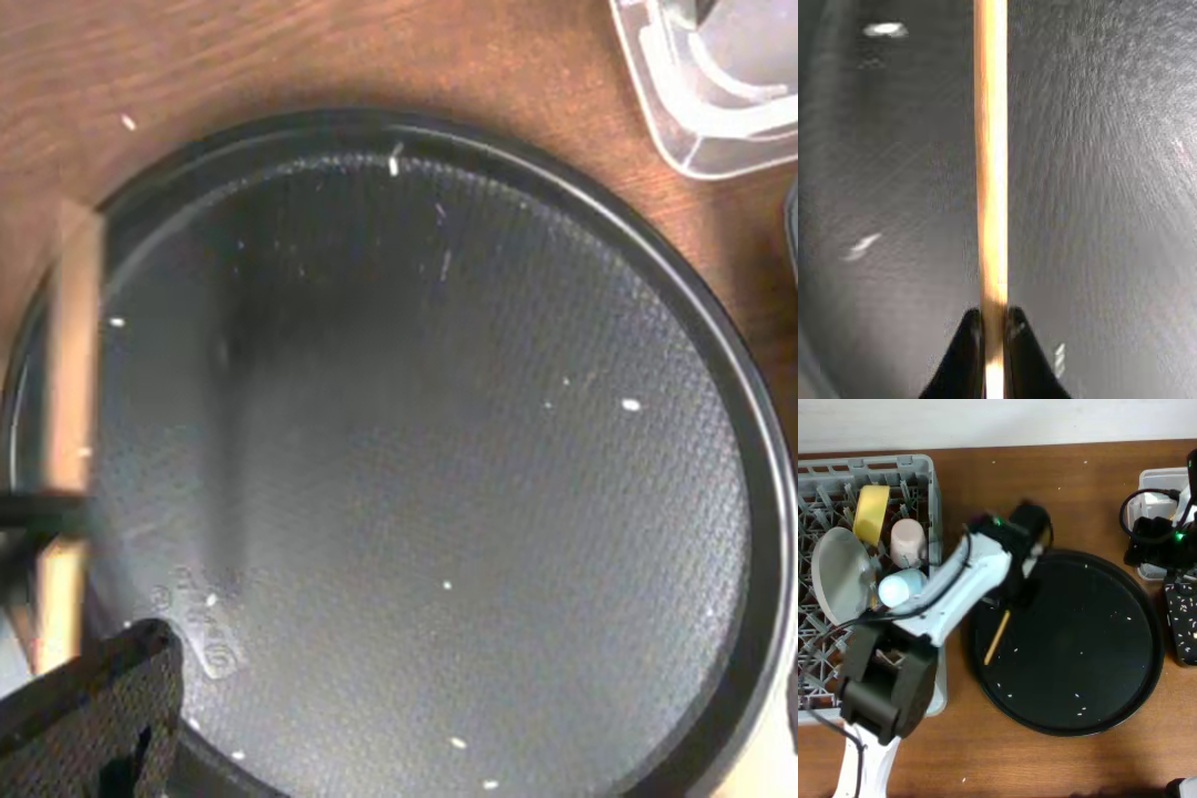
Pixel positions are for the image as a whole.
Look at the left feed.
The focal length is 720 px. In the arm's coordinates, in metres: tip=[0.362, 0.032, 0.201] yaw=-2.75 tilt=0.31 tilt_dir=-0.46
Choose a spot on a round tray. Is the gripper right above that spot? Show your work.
Round tray: pixel (444, 444)
Where the gripper would land: (588, 388)
Gap right in the image ≈ -0.061 m
Gap up in the image ≈ -0.027 m
Image right, in the arm's axes = (cos(yaw), sin(yaw)) = (cos(-2.75), sin(-2.75)) = (-0.924, -0.382)
Image up, in the arm's axes = (-sin(yaw), cos(yaw)) = (0.382, -0.924)
Move = gap right · image right + gap up · image up = -0.061 · (-0.924, -0.382) + (-0.027) · (0.382, -0.924) = (0.046, 0.048) m
Goal = tip + move = (0.362, 0.032) + (0.046, 0.048) = (0.408, 0.080) m
Length of the move = √(0.046² + 0.048²) = 0.066 m
Lined up (within 0.02 m)? 0.066 ≥ 0.02, so no
